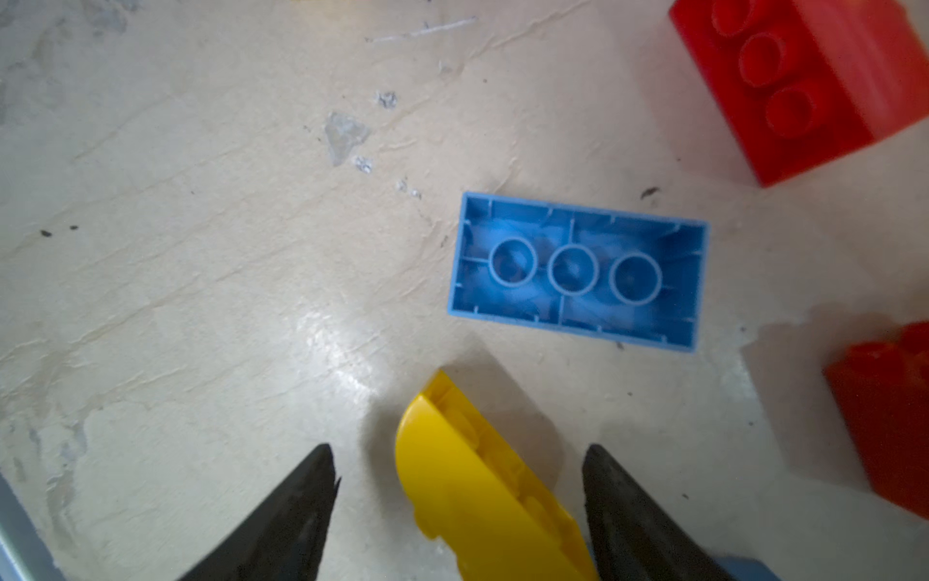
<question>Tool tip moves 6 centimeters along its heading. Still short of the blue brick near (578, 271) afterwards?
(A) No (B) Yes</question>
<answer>A</answer>
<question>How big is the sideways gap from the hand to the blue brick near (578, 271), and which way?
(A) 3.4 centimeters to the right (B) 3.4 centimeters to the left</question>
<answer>A</answer>
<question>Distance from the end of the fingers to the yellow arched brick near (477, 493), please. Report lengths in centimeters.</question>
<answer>1.5 centimeters</answer>
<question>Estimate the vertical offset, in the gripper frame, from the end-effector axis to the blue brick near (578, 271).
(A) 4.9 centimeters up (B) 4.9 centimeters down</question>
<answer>A</answer>
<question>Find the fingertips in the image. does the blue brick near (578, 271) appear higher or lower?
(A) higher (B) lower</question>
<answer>A</answer>
